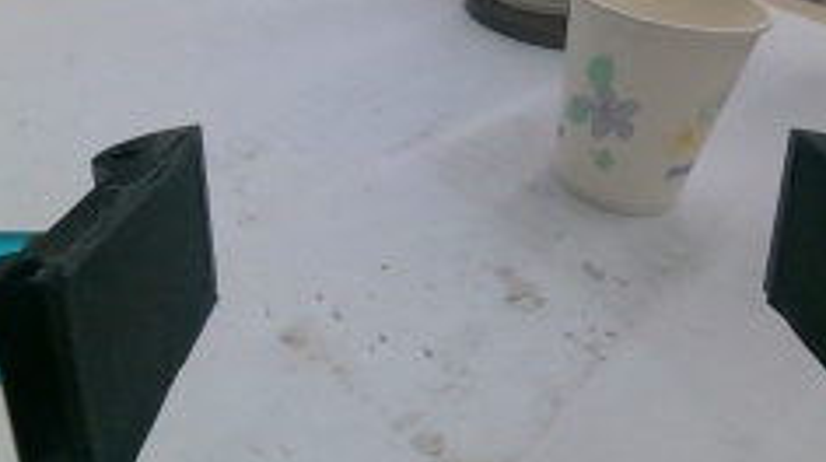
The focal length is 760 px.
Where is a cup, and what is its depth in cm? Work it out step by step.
Location: (666, 29)
Edge pixels: (565, 81), (725, 97)
Size in pixels = √((725 - 565)² + (97 - 81)²) = 161 px
Physical size ≈ 5.7 cm
Depth = focal length × physical size / size in pixels = 760 × 5.7 / 161 = 26.9 cm
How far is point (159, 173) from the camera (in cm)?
8.9
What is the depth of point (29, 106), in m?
0.311
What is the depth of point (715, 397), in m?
0.222
